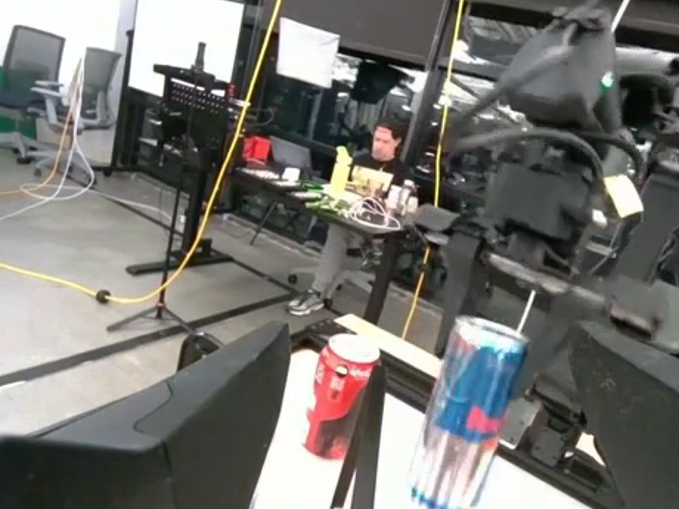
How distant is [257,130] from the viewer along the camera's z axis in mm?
2955

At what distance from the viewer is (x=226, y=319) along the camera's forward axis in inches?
106.02

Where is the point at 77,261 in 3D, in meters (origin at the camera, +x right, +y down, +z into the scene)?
(-1.513, 0.042, 2.908)

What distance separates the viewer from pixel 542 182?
0.290 meters

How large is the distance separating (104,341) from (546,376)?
2.121 meters

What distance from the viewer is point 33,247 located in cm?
296.7

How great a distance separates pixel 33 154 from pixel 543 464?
5.231m

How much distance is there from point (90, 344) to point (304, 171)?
1293 mm

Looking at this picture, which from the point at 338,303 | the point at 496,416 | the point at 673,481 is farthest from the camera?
the point at 338,303

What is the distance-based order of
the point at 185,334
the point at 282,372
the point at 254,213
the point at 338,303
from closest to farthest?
the point at 282,372, the point at 185,334, the point at 338,303, the point at 254,213

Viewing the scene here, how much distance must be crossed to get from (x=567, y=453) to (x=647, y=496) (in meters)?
0.563

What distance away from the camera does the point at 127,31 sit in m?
4.596

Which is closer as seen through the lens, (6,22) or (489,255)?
(489,255)

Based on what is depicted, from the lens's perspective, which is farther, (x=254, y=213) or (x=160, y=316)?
(x=254, y=213)

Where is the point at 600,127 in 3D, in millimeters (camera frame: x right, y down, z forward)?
(165, -81, 288)

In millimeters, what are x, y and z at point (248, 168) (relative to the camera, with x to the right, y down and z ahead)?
(-463, -444, 2527)

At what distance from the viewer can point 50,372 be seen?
6.364 feet

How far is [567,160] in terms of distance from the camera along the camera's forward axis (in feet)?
0.980

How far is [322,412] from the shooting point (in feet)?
1.602

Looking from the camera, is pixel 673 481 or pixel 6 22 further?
pixel 6 22

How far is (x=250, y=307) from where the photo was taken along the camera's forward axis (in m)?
2.899

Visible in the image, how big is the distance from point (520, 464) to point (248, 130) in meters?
2.270

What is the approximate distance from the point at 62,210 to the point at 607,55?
13.283 ft
